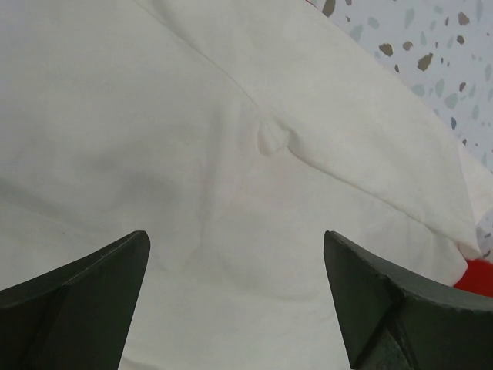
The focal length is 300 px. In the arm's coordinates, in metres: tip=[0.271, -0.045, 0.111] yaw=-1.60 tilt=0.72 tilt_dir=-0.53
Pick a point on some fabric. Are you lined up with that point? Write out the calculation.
Fabric: pixel (208, 126)
Going straight down, the gripper lands at: (188, 190)
Error right in the image ≈ 0.017 m
Error up in the image ≈ 0.051 m
Image right, in the arm's axes = (cos(yaw), sin(yaw)) = (cos(-1.60), sin(-1.60)) = (-0.029, -1.000)
Image up, in the arm's axes = (-sin(yaw), cos(yaw)) = (1.000, -0.029)
Move = error right × image right + error up × image up = 0.017 × (-0.029, -1.000) + 0.051 × (1.000, -0.029) = (0.051, -0.018) m
New position = tip + move = (0.271, -0.045) + (0.051, -0.018) = (0.322, -0.063) m
Distance to move = √(0.051² + (-0.018)²) = 0.054 m
Lined up (within 0.02 m)? 0.054 ≥ 0.02, so no
